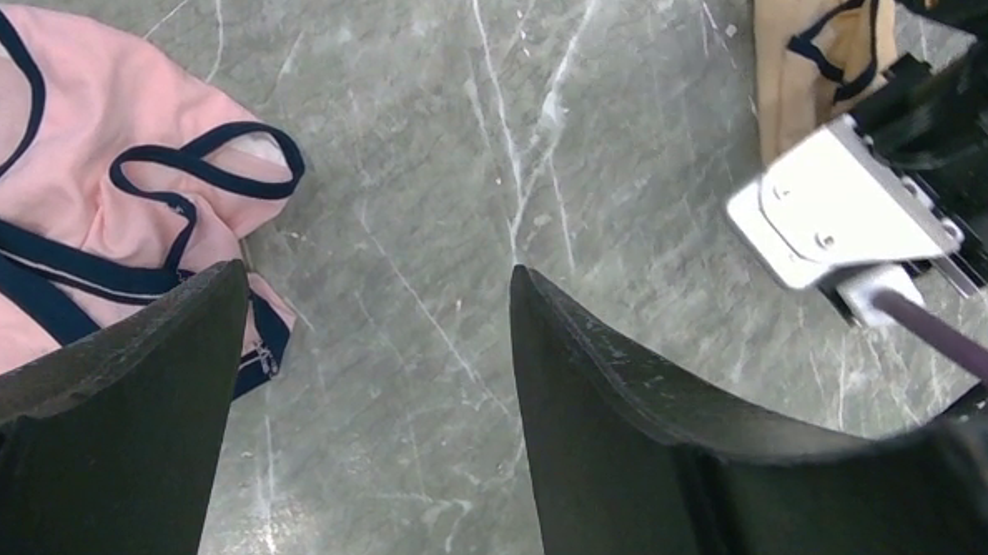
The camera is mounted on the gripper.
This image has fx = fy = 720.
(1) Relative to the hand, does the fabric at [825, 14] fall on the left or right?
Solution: right
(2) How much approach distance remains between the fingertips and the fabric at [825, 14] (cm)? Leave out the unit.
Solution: 24.5
